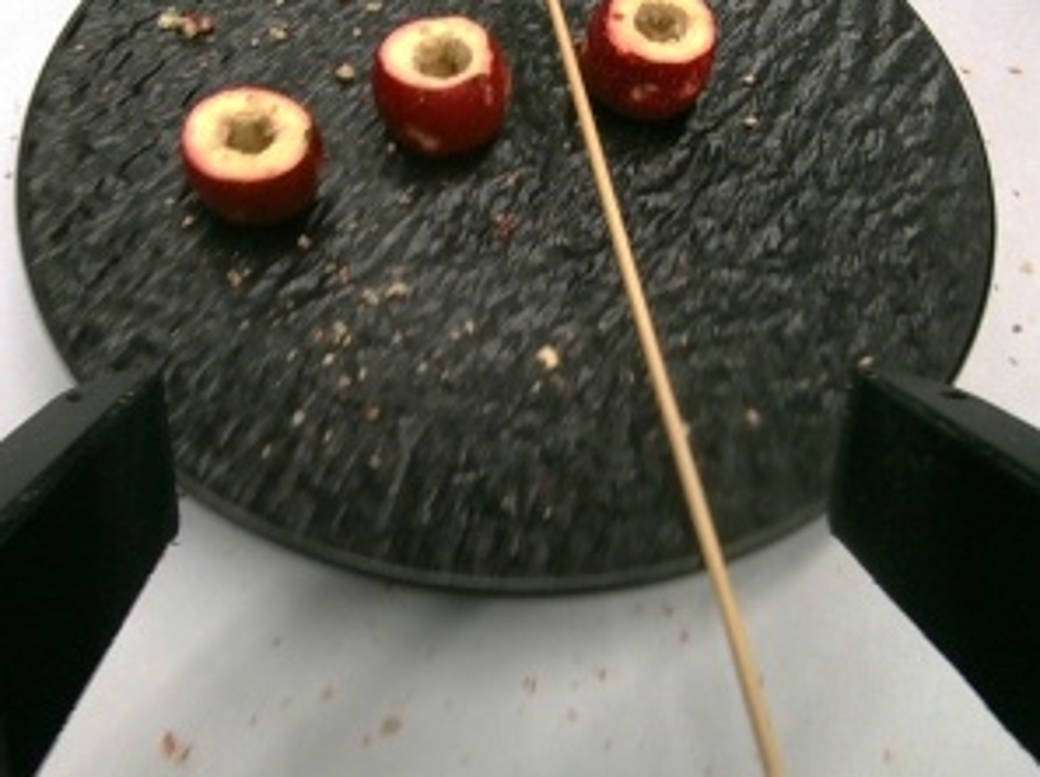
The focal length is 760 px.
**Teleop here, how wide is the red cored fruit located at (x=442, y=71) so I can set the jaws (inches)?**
About 1.2 inches

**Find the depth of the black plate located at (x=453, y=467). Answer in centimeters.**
About 14.0 centimeters

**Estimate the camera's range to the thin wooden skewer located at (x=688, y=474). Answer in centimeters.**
About 13.5 centimeters

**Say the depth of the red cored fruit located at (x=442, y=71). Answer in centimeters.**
About 17.5 centimeters

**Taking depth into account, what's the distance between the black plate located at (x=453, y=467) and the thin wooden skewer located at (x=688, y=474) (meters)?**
About 0.042 meters

